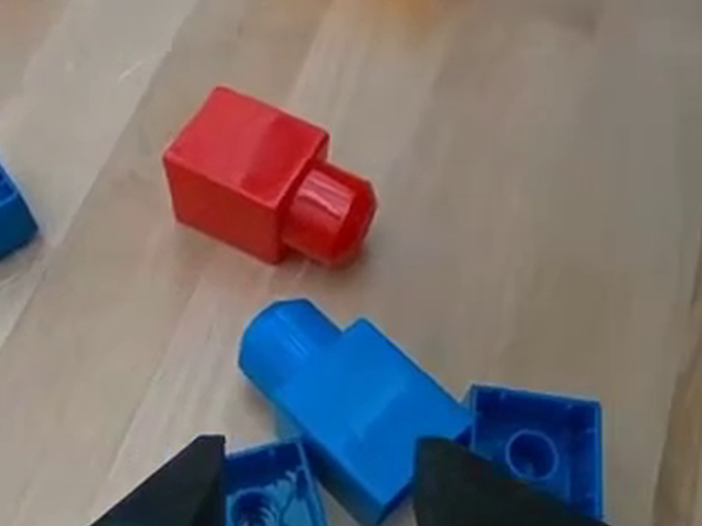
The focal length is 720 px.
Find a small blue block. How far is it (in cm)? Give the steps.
Position in the image: (538, 433)
Endpoints: (471, 441), (601, 460)
Size in pixels = sqrt((601 - 471)^2 + (460 - 441)^2) = 131 px
Real size: about 3.1 cm
Depth = focal length * real size / size in pixels = 720 * 3.1 / 131 = 17.0 cm
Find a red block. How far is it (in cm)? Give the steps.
Position in the image: (259, 190)
Endpoints: (176, 140), (366, 229)
Size in pixels = sqrt((366 - 176)^2 + (229 - 140)^2) = 210 px
Real size: about 5.9 cm
Depth = focal length * real size / size in pixels = 720 * 5.9 / 210 = 20.2 cm
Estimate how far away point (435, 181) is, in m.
0.233
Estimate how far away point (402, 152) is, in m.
0.238
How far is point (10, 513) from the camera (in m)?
0.197
